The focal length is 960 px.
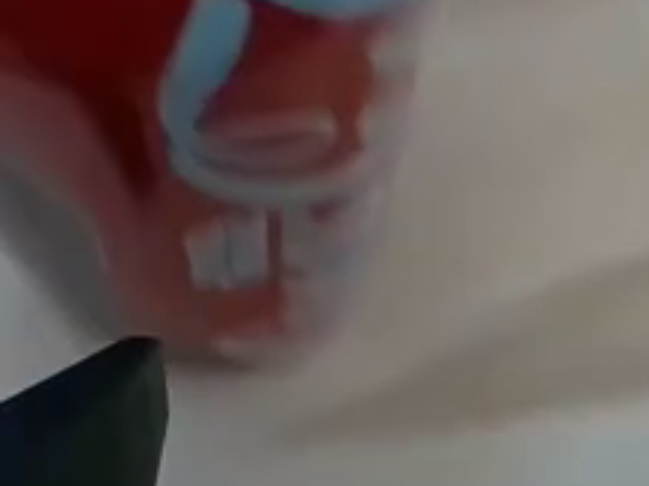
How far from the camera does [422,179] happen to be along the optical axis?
0.194 metres

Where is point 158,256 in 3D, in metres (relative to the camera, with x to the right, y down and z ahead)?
(-0.021, 0.002, 0.124)

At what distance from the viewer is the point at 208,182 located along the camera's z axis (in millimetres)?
105

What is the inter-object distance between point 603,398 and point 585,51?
7.7 centimetres

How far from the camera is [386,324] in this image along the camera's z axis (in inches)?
7.19

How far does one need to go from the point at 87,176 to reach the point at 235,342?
6.3 centimetres

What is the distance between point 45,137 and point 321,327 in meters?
0.088

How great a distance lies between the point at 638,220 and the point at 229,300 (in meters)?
0.095

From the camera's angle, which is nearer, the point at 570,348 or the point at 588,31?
the point at 570,348

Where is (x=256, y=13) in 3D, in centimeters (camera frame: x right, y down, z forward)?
(-0.6, -2.0, 8.6)

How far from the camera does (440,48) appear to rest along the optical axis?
204 millimetres

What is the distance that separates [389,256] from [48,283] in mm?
64

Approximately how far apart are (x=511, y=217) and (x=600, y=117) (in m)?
0.032

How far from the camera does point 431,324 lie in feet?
0.600

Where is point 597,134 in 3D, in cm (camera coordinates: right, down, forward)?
(5.8, -2.3, 19.9)

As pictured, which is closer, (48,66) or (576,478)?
(48,66)

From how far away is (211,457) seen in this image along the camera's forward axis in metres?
0.173

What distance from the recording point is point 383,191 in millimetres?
191

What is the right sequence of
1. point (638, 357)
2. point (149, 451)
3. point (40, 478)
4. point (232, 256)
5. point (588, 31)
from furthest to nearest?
point (588, 31) → point (638, 357) → point (232, 256) → point (149, 451) → point (40, 478)

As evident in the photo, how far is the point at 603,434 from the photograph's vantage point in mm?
176

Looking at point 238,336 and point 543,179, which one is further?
point 543,179

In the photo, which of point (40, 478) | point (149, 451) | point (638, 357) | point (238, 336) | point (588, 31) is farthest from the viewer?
point (588, 31)

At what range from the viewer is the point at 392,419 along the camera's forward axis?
176mm
